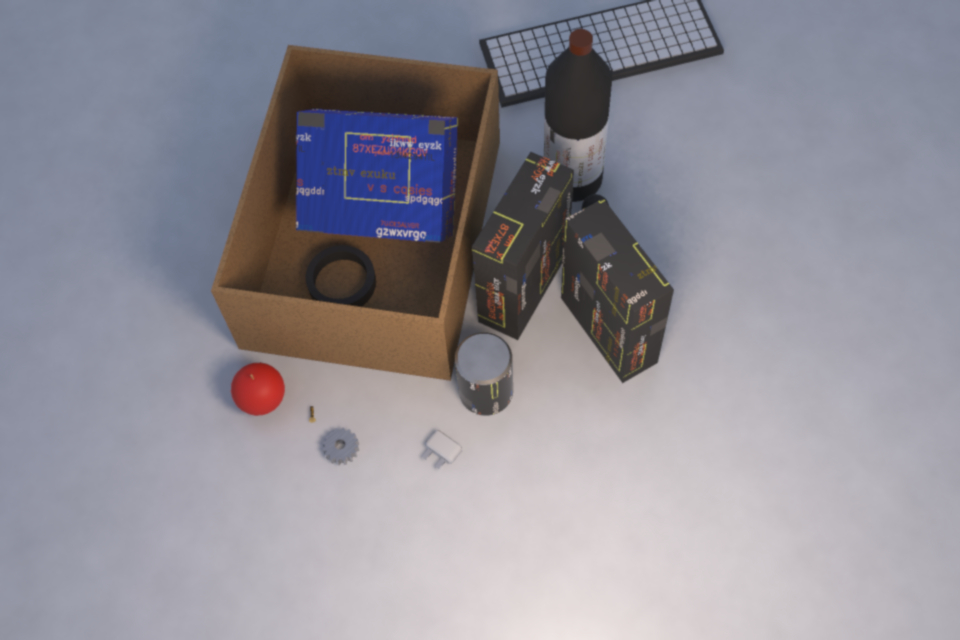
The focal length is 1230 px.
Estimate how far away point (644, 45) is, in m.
1.907
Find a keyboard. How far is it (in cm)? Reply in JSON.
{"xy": [616, 39], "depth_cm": 191.8}
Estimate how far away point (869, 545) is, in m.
1.553
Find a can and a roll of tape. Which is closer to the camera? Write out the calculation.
Can: at (484, 373), depth: about 155.9 cm
Roll of tape: at (341, 255), depth: about 175.5 cm
Depths: 155.9 < 175.5
Closer to the camera: can
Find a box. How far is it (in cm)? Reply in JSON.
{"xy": [614, 290], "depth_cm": 150.6}
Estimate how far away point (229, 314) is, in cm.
161.2
